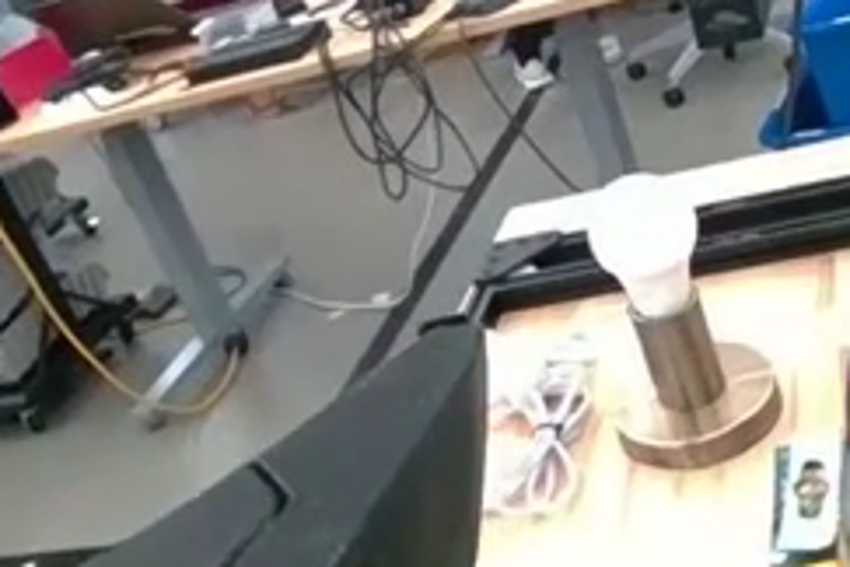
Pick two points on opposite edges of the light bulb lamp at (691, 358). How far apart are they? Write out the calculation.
True span ≈ 15.9 cm
Edges: (663, 181), (709, 468)
Span in the image = √((709 − 663)² + (468 − 181)²) = 291 px
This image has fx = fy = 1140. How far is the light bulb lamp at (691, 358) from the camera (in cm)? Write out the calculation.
Depth = focal length × true span ÷ span in the image = 1140 × 15.9 ÷ 291 = 62.3 cm
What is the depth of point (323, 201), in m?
3.834
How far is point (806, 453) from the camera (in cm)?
44.2
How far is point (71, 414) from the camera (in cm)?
295.8
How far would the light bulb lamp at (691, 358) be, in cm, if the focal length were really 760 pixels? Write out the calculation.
Depth = focal length × true span ÷ span in the image = 760 × 15.9 ÷ 291 = 41.5 cm
